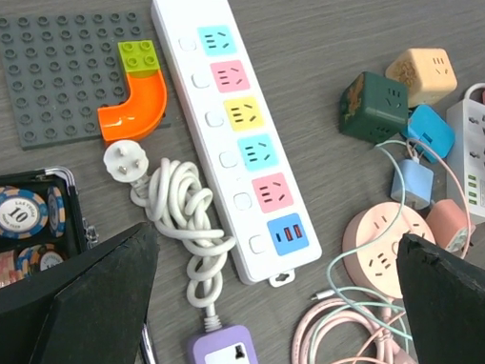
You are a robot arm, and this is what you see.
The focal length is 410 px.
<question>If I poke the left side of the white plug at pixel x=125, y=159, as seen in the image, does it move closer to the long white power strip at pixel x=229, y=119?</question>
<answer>yes</answer>
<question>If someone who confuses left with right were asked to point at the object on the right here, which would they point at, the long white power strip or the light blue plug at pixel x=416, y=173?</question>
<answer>the long white power strip</answer>
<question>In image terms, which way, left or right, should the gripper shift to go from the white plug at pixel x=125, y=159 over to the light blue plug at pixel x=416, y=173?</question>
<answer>right</answer>
